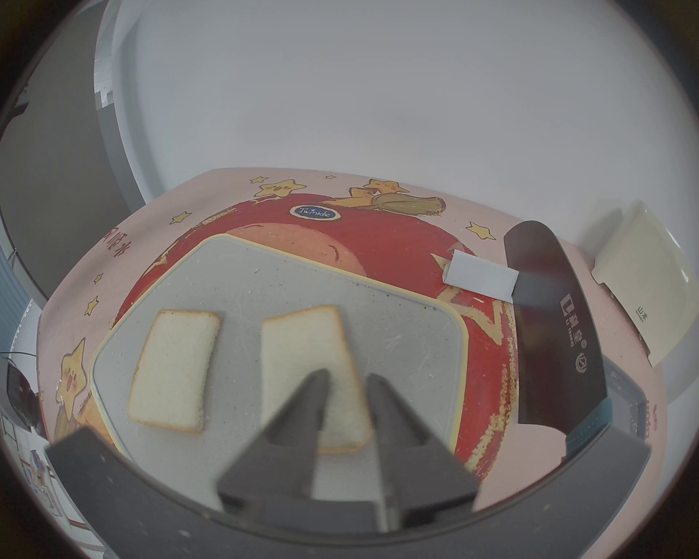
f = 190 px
the spot at pixel column 186, row 212 z distance from camera: 23.6 cm
the spot at pixel column 402, row 303 z distance from camera: 12.8 cm
the spot at pixel column 408, row 370 z distance from camera: 9.6 cm
the spot at pixel column 433, row 364 z distance from camera: 9.8 cm
the spot at pixel column 486, row 397 z distance from camera: 8.4 cm
